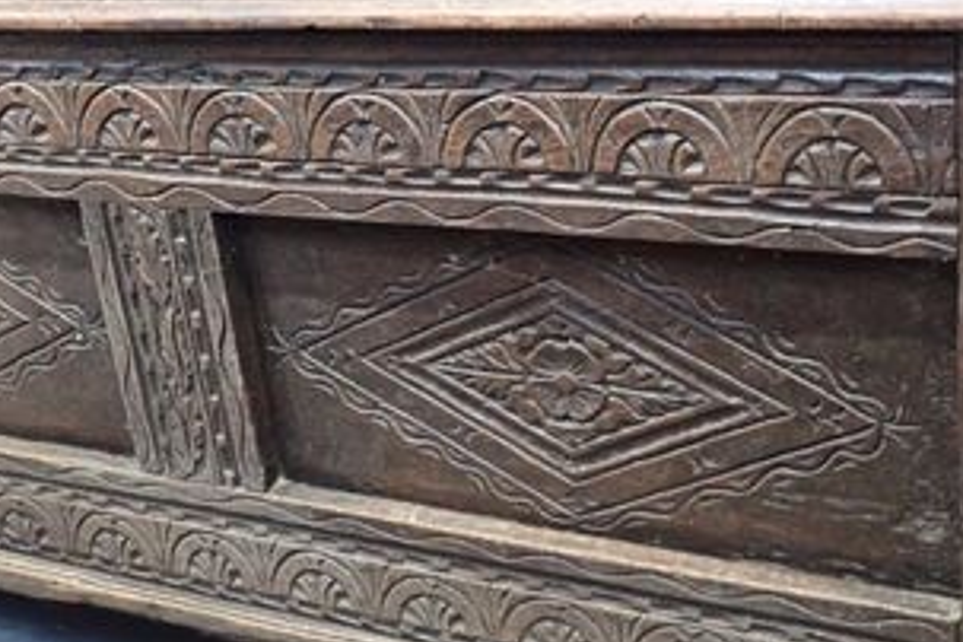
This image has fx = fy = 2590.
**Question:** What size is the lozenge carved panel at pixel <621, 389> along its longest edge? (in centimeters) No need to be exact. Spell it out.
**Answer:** forty-seven centimetres

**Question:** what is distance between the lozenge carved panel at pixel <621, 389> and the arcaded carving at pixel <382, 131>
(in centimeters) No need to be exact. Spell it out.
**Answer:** twenty-four centimetres

